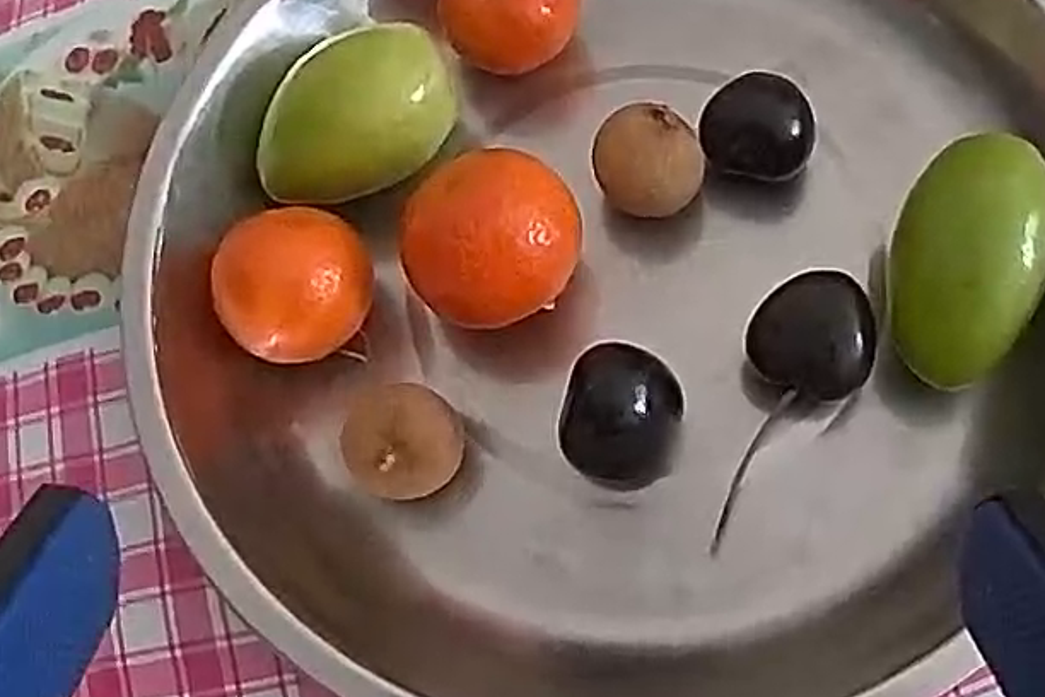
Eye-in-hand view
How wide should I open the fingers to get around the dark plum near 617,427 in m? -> 0.024
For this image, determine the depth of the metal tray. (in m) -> 0.207
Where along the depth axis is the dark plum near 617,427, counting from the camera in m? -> 0.205
